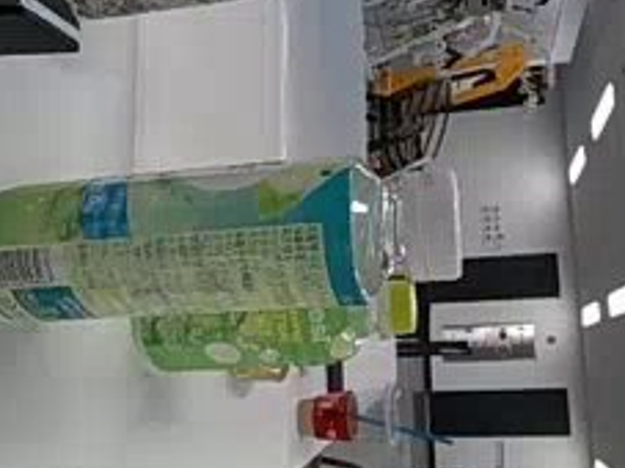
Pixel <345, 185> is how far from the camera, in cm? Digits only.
20.2
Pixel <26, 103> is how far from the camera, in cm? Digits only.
27.2
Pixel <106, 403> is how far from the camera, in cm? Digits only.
30.6
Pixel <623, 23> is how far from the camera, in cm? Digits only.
602.0
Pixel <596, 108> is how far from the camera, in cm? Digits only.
727.3
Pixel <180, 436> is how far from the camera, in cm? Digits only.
37.4
